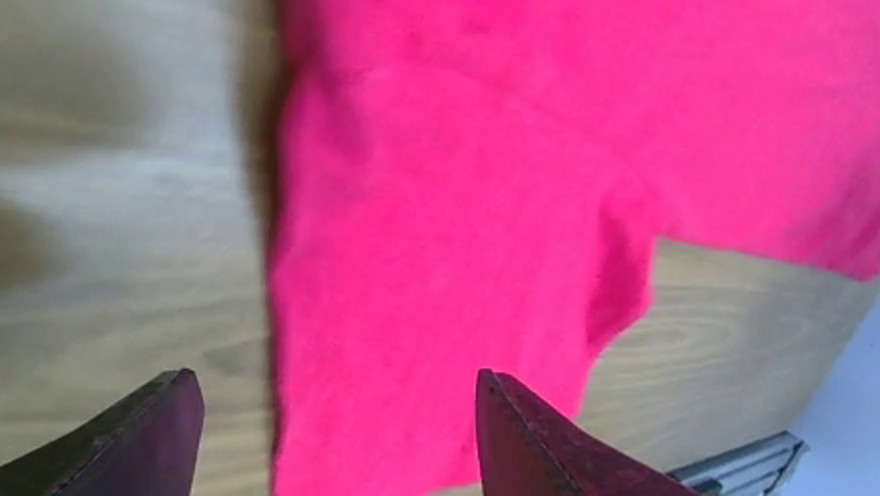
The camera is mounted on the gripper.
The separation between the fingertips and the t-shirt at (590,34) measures 0.147 m.
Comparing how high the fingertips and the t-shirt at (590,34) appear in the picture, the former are lower.
